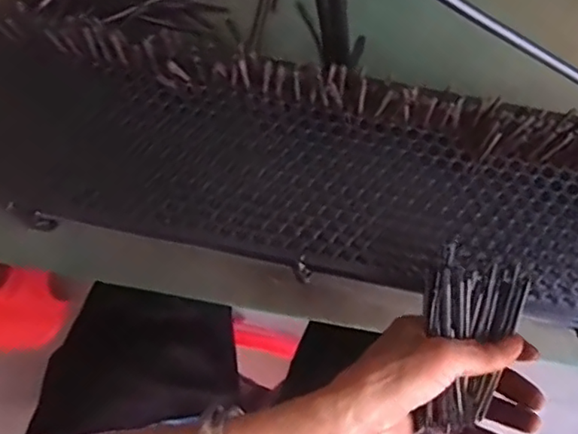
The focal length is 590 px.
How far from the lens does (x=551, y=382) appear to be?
0.95 metres

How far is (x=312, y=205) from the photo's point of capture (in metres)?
0.41

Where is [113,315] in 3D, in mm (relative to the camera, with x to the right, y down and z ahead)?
(-158, 89, 570)

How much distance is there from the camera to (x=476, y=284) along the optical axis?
370mm

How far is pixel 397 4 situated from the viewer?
0.52m

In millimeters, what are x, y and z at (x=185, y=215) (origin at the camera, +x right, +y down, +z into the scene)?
(-71, -2, 429)

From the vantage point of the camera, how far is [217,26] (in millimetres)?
530

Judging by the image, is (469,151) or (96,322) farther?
(96,322)

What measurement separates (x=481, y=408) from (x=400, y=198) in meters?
0.15

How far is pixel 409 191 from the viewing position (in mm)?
406

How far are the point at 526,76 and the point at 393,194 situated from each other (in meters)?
0.20

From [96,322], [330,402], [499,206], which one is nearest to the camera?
[330,402]

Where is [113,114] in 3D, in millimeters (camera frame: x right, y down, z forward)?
(-130, -78, 459)

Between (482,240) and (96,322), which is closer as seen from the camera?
(482,240)

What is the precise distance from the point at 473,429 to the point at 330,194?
0.18 m

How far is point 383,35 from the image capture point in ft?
1.78

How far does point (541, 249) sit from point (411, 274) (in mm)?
91

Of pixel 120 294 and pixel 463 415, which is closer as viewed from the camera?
pixel 463 415

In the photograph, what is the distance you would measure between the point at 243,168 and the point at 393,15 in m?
0.23

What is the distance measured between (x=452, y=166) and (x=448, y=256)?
71mm

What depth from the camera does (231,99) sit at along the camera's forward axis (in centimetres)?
43.5

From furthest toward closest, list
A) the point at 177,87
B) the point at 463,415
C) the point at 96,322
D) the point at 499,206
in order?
the point at 96,322
the point at 177,87
the point at 499,206
the point at 463,415

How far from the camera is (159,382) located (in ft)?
1.88
